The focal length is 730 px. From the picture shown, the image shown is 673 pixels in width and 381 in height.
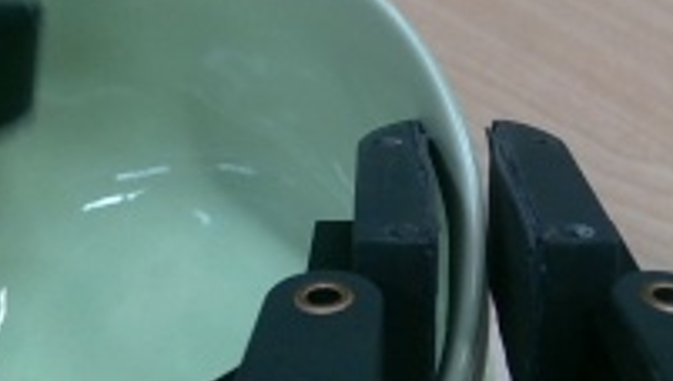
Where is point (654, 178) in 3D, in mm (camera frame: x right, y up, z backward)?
(100, 4, -221)

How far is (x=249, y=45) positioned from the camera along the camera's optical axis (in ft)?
0.429

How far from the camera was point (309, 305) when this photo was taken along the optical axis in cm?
6.8

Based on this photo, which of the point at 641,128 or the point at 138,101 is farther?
the point at 641,128

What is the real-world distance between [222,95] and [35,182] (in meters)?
0.043

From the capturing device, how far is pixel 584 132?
9.24 inches

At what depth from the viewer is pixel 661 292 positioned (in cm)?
6.7

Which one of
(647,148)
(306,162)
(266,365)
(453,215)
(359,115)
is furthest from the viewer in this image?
(647,148)

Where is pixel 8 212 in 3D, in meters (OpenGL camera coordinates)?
(-0.065, -0.004, -0.151)

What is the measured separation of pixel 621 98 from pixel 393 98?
0.161m

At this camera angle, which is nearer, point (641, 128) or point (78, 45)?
point (78, 45)

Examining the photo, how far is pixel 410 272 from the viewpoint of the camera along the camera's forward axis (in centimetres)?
7.3

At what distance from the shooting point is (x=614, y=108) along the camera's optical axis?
0.785ft

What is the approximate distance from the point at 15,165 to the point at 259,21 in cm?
6.0

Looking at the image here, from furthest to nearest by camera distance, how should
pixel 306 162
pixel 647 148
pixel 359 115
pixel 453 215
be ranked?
pixel 647 148, pixel 306 162, pixel 359 115, pixel 453 215

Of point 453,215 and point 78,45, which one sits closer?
point 453,215

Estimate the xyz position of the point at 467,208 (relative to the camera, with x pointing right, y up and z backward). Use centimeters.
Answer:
(1.6, -0.2, -8.7)

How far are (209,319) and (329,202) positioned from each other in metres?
0.037

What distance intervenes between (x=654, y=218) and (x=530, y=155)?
0.475 feet

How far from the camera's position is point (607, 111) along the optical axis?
0.238 meters

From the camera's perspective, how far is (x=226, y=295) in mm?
158

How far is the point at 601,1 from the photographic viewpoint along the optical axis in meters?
0.270
